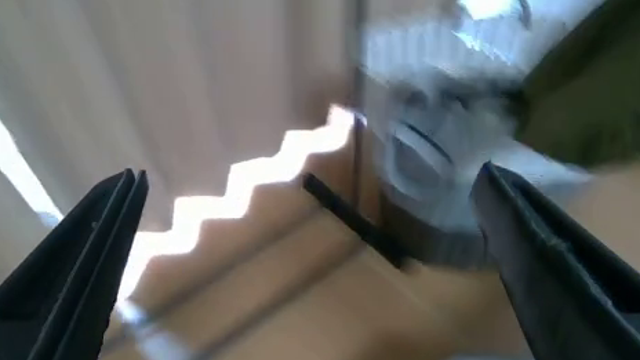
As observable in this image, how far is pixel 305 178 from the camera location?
48.96 inches

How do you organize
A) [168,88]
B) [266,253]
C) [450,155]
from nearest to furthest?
1. [450,155]
2. [168,88]
3. [266,253]

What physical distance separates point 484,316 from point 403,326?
176 mm

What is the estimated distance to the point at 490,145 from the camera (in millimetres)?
782

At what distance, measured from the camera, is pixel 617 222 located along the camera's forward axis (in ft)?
3.714

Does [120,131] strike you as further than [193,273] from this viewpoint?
No

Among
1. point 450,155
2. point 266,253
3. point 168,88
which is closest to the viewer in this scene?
point 450,155

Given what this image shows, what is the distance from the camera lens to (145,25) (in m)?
0.796

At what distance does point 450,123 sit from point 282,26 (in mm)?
477

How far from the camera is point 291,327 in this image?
3.205ft

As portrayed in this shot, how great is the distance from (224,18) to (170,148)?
0.974 ft

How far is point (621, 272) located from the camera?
0.120 meters

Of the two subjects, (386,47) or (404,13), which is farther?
(404,13)

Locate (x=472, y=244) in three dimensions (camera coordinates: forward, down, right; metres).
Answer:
(0.976, 0.135, 0.315)

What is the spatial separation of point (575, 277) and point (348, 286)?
0.946m

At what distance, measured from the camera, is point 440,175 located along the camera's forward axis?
0.746 metres

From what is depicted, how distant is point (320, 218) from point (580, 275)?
3.448ft

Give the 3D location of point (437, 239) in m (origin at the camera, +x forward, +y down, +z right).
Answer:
(0.992, 0.126, 0.249)

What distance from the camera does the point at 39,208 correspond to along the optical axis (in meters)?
0.839

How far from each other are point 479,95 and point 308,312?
1.867 feet

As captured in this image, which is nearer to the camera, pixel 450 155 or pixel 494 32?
pixel 450 155

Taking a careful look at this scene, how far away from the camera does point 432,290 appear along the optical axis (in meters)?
1.035

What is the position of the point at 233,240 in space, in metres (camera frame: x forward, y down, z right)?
(1.122, 0.151, -0.218)
